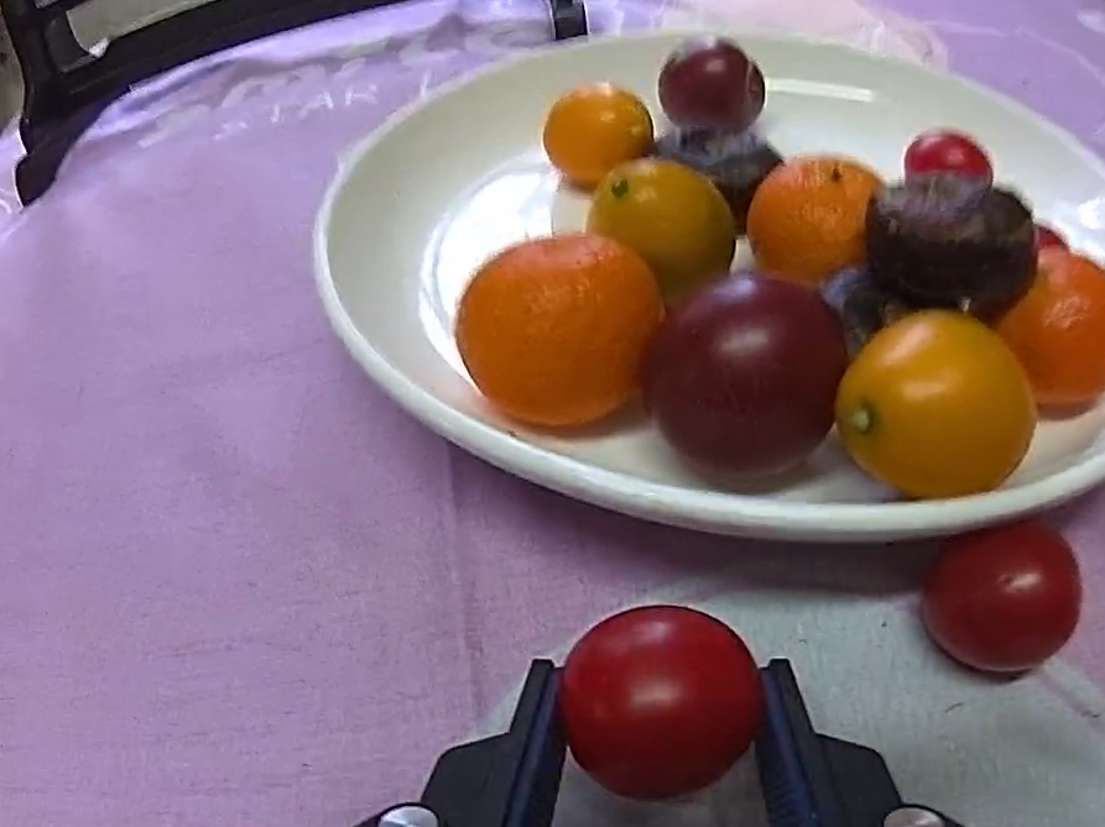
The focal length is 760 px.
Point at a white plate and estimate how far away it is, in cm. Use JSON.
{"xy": [452, 182], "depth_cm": 23.2}
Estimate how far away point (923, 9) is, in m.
0.375
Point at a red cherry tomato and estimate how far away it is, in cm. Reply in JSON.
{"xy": [657, 690], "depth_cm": 10.5}
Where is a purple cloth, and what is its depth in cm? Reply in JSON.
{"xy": [94, 572], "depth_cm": 15.7}
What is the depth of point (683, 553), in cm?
16.1
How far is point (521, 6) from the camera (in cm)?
39.3
